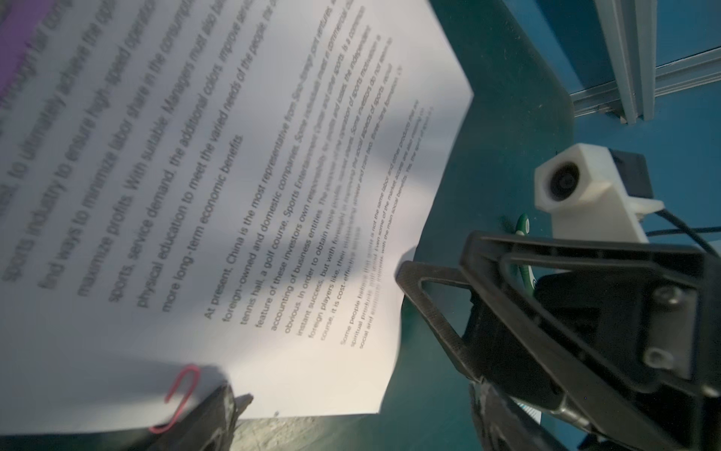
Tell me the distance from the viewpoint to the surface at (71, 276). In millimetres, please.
I'd say 69 mm.

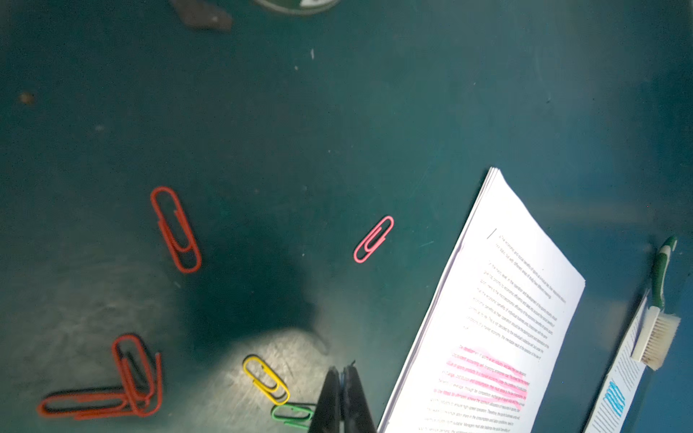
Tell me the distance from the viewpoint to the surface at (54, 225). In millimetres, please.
I'd say 71 mm.

